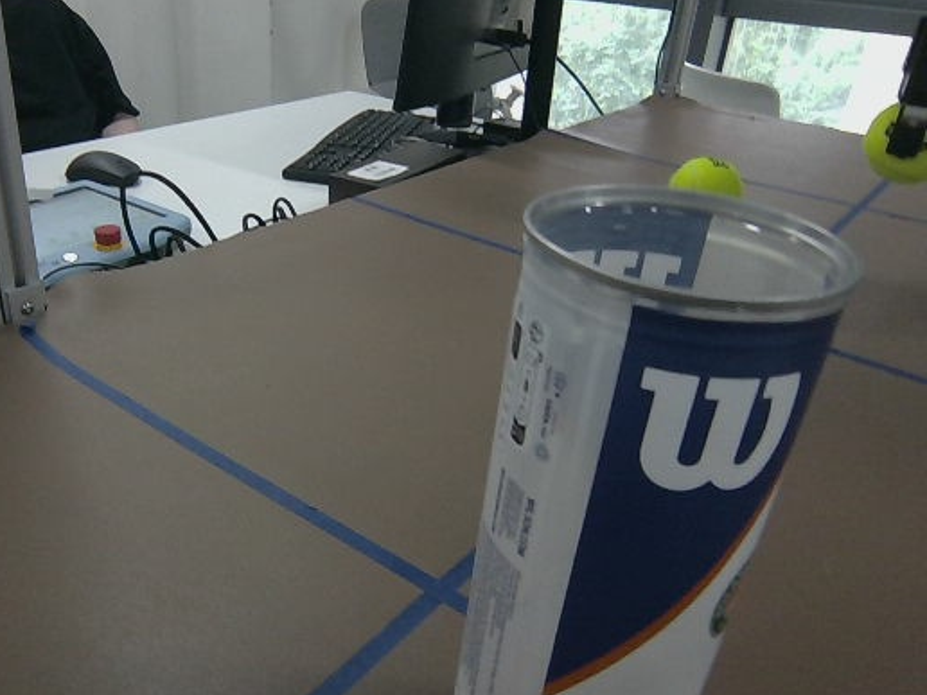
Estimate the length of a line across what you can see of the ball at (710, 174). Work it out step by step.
Actual size ~ 6.1 cm
Edges: (675, 170), (741, 179)
Apparent size = sqrt((741 - 675)**2 + (179 - 170)**2) = 67 px
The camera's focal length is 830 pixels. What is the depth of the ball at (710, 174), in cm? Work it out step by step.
Depth = focal length * actual size / apparent size = 830 * 6.1 / 67 = 75.6 cm
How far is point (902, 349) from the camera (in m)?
0.615
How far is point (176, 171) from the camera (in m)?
1.266
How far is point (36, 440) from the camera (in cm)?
47.4
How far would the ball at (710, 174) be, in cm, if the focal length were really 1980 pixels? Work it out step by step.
Depth = focal length * actual size / apparent size = 1980 * 6.1 / 67 = 180.3 cm
